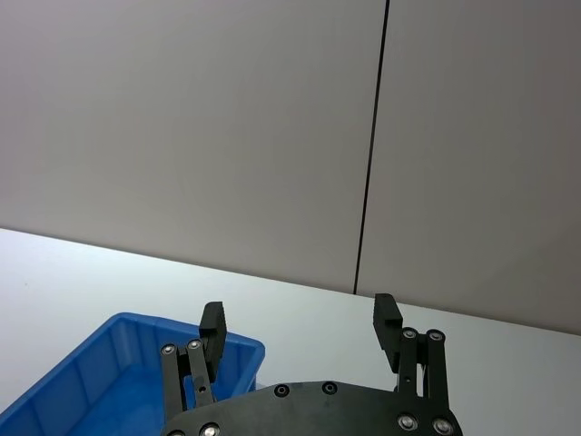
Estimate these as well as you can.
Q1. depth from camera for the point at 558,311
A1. 48.5cm.

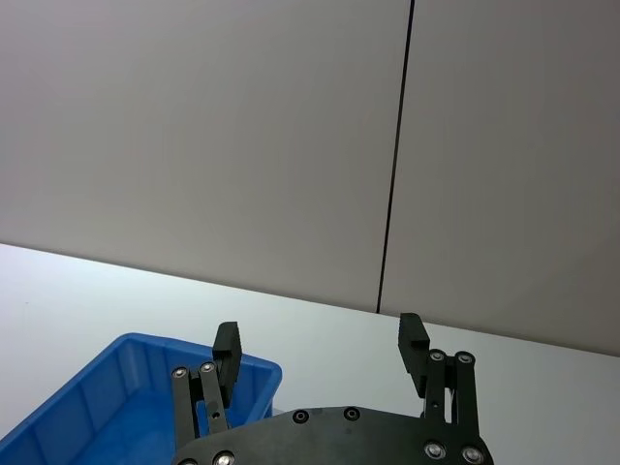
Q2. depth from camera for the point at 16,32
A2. 56.0cm.

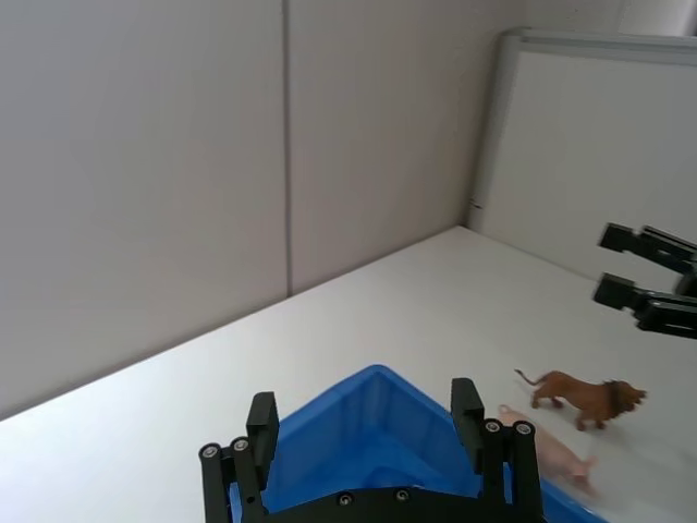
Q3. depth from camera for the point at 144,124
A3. 39.1cm.

